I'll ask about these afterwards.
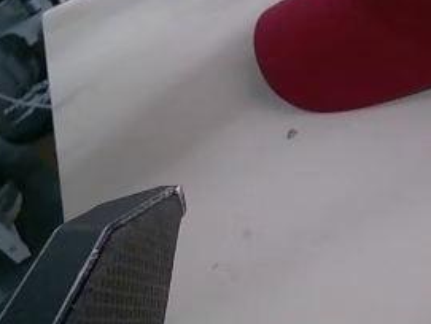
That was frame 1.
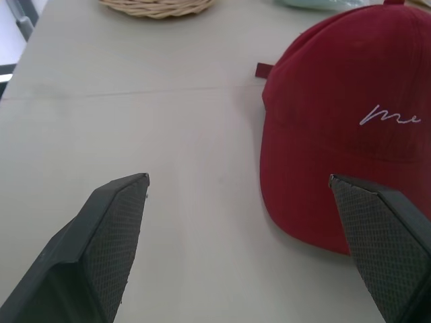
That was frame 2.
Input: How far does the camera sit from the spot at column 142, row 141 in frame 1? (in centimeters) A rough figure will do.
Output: About 46 cm.
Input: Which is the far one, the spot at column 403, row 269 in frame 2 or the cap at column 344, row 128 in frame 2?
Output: The cap at column 344, row 128 in frame 2.
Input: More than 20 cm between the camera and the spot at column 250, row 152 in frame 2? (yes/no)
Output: Yes.
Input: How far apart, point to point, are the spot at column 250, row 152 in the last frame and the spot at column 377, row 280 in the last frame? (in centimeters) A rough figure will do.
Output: About 19 cm.
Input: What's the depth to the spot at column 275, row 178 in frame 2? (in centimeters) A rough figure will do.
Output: About 21 cm.
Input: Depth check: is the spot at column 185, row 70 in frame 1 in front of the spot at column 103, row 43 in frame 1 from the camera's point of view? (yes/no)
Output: Yes.
